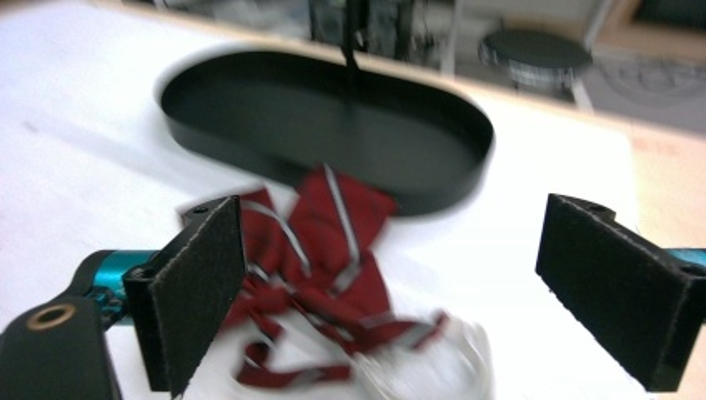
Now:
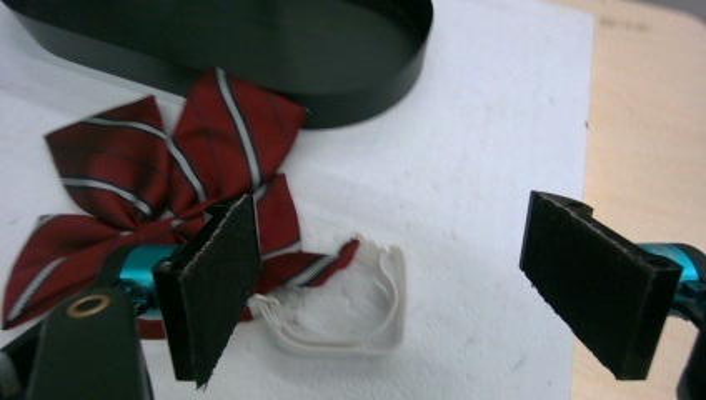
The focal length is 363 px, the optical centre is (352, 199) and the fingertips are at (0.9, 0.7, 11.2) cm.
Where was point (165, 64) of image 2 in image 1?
[276, 159]
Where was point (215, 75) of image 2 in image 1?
[324, 170]
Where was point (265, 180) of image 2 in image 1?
[361, 259]
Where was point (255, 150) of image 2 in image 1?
[355, 234]
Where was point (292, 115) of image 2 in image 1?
[385, 206]
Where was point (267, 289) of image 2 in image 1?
[367, 348]
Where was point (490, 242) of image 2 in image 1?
[556, 320]
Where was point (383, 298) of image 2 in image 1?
[469, 375]
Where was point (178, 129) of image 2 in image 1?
[291, 212]
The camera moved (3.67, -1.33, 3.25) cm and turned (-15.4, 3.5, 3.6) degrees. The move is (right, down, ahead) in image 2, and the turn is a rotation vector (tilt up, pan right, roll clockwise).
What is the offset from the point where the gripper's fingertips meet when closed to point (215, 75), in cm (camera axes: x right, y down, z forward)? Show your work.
In image 1: (324, 170)
Lens distortion: small
With the camera's turn undone = (324, 170) rotated by (15.4, -3.5, -3.6) degrees = (294, 69)
Parallax in x = 294 − 215 = 79 px
Pixels from centre = 294 − 352 = -58 px
Depth = (focal length × move right − pixels from centre × move ahead) ÷ parallax = (363 × 3.67 − (-58) × 3.25) ÷ 79 = (1332.21 − (-188.5)) ÷ 79 = 1520.71 ÷ 79 = 19.2 cm
Right of the camera = (x − centre x) × depth ÷ focal length = (215 − 352) × 19.2 ÷ 363 = -7.2 cm
Down from the camera = (y − centre y) × depth ÷ focal length = (75 − 199) × 19.2 ÷ 363 = -6.6 cm
Offset = (right, down, depth) − fingertips = (-7.2, -6.6, 19.2) − (0.9, 0.7, 11.2) = (-8.1, -7.3, 8.0) cm
Would closing now pinch that exact spot? no
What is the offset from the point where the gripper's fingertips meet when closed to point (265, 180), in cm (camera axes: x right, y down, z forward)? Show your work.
In image 1: (361, 259)
Lens distortion: small
With the camera's turn undone = (361, 259) rotated by (15.4, -3.5, -3.6) degrees = (339, 161)
Parallax in x = 339 − 265 = 74 px
Pixels from centre = 339 − 352 = -13 px
Depth = (focal length × move right − pixels from centre × move ahead) ÷ parallax = (363 × 3.67 − (-13) × 3.25) ÷ 74 = (1332.21 − (-42.25)) ÷ 74 = 1374.46 ÷ 74 = 18.6 cm
Right of the camera = (x − centre x) × depth ÷ focal length = (265 − 352) × 18.6 ÷ 363 = -4.5 cm
Down from the camera = (y − centre y) × depth ÷ focal length = (180 − 199) × 18.6 ÷ 363 = -1.0 cm
Offset = (right, down, depth) − fingertips = (-4.5, -1.0, 18.6) − (0.9, 0.7, 11.2) = (-5.4, -1.7, 7.4) cm
Would closing now pinch that exact spot? no
